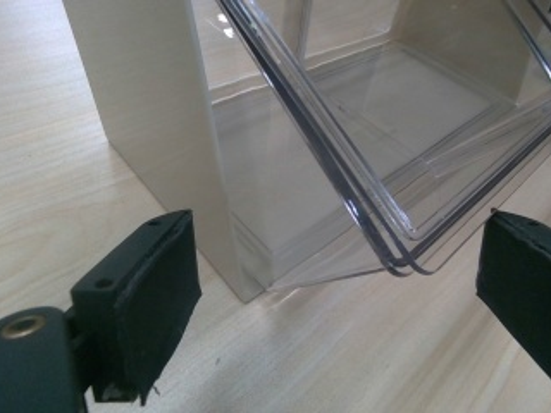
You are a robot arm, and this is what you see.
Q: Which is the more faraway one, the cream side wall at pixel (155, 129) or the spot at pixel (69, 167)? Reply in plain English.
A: For the cream side wall at pixel (155, 129) versus the spot at pixel (69, 167), the deeper object is the spot at pixel (69, 167).
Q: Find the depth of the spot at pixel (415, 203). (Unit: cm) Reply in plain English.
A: Measured from the camera, the spot at pixel (415, 203) is 20.1 centimeters away.
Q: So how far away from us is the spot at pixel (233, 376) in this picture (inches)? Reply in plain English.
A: In this image, the depth of the spot at pixel (233, 376) is roughly 5.4 inches.
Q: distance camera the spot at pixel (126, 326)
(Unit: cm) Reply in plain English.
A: Along the camera's viewing axis, the spot at pixel (126, 326) is 6.8 centimeters out.
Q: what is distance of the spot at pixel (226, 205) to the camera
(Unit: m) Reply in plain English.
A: From where the picture was taken, the spot at pixel (226, 205) is about 0.125 meters away.
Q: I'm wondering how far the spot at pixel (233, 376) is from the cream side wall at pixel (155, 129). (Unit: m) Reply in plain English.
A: The vector from the cream side wall at pixel (155, 129) to the spot at pixel (233, 376) has a length of 0.095 meters.
